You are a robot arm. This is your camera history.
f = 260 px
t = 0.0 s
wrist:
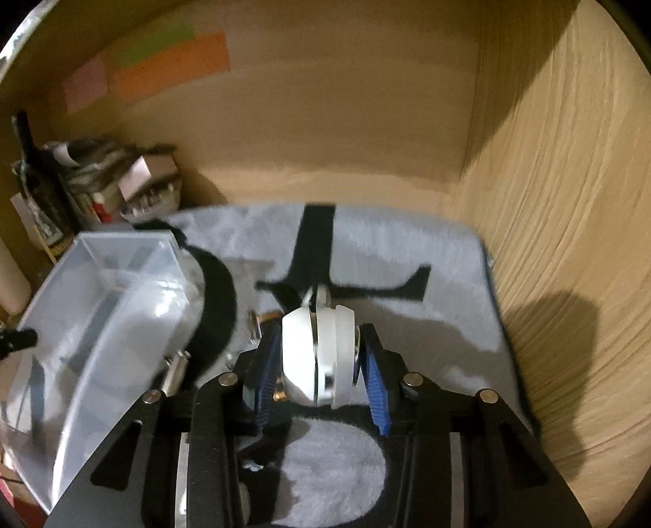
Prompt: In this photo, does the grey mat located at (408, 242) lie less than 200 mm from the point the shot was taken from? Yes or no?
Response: no

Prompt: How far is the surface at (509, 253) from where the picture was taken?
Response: 203 mm

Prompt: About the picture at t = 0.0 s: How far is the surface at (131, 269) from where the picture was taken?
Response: 228 mm

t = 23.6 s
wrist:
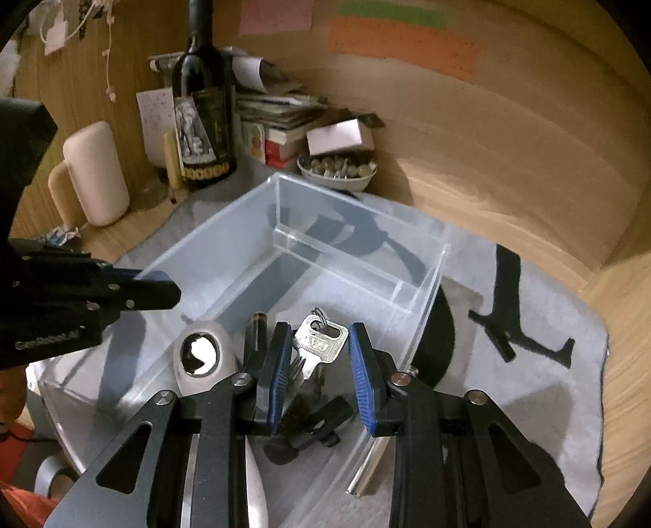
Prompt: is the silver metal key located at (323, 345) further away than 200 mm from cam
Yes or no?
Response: no

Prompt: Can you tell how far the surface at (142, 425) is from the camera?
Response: 49 mm

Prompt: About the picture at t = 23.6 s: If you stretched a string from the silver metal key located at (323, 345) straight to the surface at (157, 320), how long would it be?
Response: 156 mm

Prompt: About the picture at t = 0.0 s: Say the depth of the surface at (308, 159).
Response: 335 mm

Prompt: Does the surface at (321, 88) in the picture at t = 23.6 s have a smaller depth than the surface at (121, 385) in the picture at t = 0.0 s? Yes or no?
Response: no

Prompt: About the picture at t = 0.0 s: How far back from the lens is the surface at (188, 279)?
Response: 220 mm

